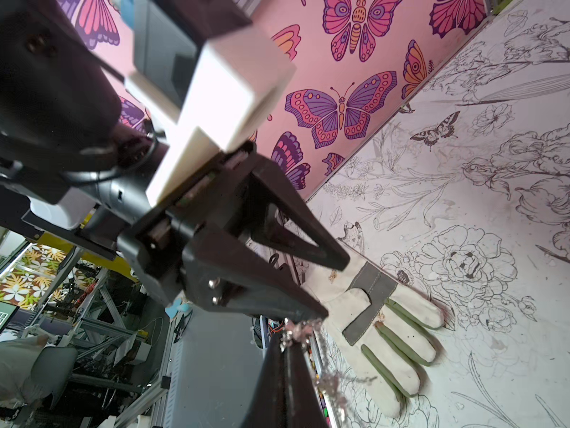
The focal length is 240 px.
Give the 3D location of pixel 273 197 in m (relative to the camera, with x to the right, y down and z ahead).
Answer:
(-0.007, -0.010, 0.145)

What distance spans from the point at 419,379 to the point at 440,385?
0.02 meters

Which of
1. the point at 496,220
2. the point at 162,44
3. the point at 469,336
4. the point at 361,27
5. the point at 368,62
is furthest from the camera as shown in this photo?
the point at 368,62

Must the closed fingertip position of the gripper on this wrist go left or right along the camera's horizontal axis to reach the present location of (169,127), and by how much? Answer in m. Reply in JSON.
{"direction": "left", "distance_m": 0.043}

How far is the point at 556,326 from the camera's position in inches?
9.81

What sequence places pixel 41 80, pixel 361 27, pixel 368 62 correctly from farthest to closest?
pixel 368 62 > pixel 361 27 > pixel 41 80

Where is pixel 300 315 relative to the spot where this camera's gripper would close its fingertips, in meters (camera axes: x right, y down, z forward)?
(0.008, 0.001, 0.032)

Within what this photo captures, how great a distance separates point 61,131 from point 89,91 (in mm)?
23

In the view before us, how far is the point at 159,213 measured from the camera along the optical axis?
0.12 meters

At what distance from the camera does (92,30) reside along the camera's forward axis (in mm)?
465

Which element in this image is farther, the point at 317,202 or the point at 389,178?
the point at 317,202

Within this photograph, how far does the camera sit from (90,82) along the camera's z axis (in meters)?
0.12

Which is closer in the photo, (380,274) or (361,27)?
(380,274)

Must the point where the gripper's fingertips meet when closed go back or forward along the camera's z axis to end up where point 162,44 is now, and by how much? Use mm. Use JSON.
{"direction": "back", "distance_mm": 24}

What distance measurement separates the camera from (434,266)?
0.36 metres

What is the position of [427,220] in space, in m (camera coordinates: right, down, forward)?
(0.236, 0.009, 0.401)

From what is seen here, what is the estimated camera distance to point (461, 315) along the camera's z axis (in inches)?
12.12

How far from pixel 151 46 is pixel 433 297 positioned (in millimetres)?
398

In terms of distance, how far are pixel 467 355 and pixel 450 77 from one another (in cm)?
50.6

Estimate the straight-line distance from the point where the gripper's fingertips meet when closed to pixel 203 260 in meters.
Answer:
0.05

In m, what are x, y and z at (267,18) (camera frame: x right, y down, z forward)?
(-0.038, -0.390, 0.506)

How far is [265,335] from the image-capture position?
52.6 centimetres

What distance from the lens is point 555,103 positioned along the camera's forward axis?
0.35 metres

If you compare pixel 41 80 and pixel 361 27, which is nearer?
pixel 41 80

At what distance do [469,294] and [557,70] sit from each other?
356mm

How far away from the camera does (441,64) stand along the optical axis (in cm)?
58.1

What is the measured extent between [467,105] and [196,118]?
55.1 centimetres
